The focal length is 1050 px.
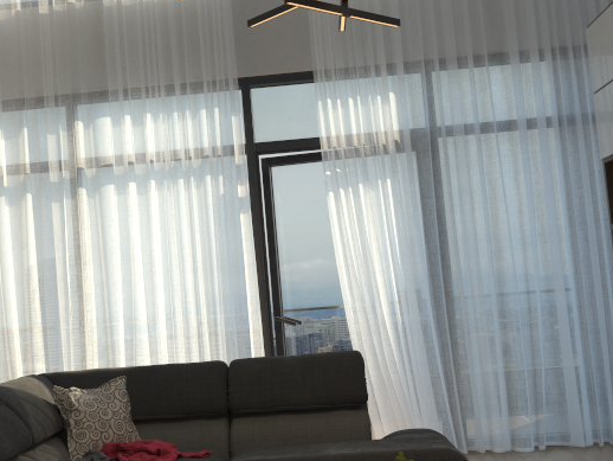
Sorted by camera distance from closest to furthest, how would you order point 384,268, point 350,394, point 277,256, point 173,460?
point 173,460 → point 350,394 → point 384,268 → point 277,256

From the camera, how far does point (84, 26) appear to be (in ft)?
22.3

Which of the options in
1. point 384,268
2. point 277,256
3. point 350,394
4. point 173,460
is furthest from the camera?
point 277,256

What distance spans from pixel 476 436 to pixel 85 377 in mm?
2648

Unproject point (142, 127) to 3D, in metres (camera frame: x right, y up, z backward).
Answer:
(-1.05, 0.66, -6.64)

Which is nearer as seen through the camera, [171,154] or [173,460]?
[173,460]

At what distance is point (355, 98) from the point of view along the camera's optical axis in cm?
661

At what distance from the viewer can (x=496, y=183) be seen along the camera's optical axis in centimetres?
661

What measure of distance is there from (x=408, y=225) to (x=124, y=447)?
2.75 metres

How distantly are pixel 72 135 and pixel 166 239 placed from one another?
911mm

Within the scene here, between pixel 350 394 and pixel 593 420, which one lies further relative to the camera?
pixel 593 420

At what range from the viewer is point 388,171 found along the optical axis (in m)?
6.68

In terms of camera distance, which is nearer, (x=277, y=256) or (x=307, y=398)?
(x=307, y=398)

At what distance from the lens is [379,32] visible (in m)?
6.63

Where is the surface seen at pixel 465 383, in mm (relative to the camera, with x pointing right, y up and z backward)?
(975, -939, -6625)

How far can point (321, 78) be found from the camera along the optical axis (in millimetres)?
6622

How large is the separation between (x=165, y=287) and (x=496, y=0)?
110 inches

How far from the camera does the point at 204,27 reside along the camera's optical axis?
6.69 meters

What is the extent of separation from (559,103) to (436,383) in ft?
6.27

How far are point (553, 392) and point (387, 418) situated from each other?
3.70ft

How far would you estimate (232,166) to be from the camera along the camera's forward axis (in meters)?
6.76

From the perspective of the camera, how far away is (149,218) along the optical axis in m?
6.61

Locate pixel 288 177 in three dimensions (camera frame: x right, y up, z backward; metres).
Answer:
(-0.13, 0.36, -7.09)
